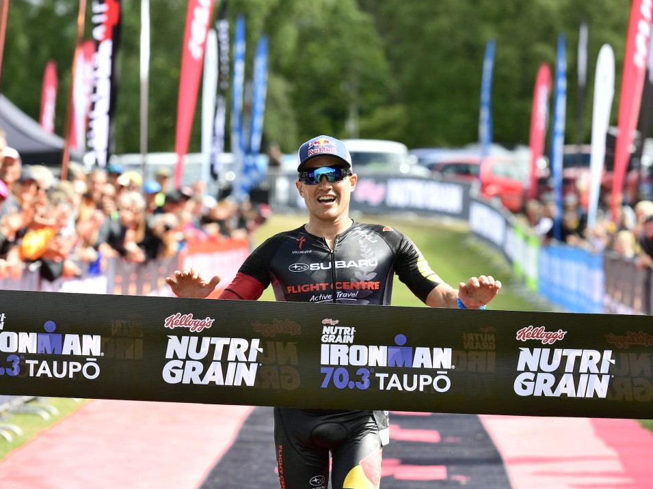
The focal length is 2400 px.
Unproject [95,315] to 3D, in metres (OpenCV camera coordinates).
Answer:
(-1.04, 0.32, 10.78)

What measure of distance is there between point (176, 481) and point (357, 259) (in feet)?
22.3

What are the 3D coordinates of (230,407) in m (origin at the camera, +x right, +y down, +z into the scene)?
(-0.96, 1.64, 24.11)

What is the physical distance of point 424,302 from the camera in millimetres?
10865

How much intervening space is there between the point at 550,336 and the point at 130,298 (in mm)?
1883

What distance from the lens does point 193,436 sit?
2087 cm

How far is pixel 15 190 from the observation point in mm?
23605

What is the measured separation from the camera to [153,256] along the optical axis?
32.0 metres

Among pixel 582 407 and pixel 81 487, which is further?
pixel 81 487

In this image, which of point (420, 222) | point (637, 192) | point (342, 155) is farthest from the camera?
point (420, 222)

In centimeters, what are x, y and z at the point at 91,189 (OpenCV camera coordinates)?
(-265, -62, 2707)

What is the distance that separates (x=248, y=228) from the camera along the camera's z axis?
172 feet

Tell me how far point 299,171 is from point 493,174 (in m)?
66.5

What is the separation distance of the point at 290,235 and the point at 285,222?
196ft

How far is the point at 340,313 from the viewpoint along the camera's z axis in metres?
10.5

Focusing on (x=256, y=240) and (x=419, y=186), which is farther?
(x=419, y=186)

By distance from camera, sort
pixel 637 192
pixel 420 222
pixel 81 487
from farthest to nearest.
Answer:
pixel 420 222, pixel 637 192, pixel 81 487

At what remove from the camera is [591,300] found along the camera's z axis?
36.3 meters

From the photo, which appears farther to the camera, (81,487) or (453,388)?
(81,487)

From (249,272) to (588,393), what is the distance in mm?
1611

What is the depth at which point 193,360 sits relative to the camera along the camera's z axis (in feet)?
35.1

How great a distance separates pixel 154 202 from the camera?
108ft

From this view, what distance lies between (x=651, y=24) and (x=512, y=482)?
19.1m
